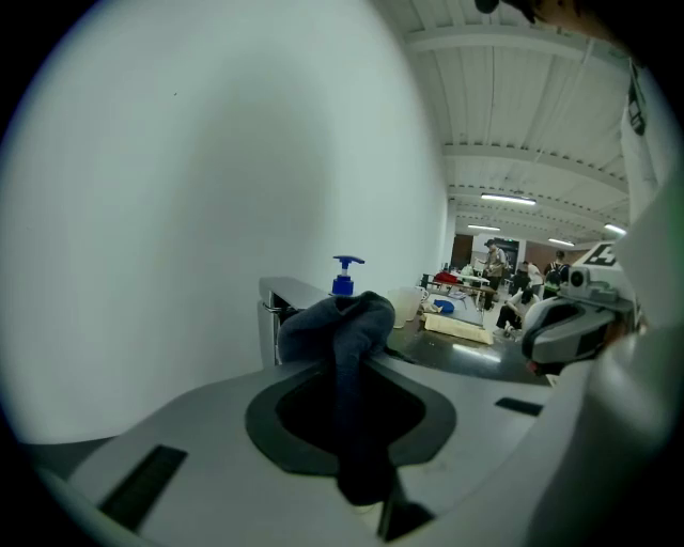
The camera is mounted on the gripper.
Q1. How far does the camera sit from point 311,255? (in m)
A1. 0.282

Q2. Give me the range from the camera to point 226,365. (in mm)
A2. 177

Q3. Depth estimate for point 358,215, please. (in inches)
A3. 15.0

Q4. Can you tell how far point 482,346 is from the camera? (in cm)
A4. 34.1

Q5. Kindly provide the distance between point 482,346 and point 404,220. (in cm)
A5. 57.8

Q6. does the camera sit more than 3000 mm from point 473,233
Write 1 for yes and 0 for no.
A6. 1

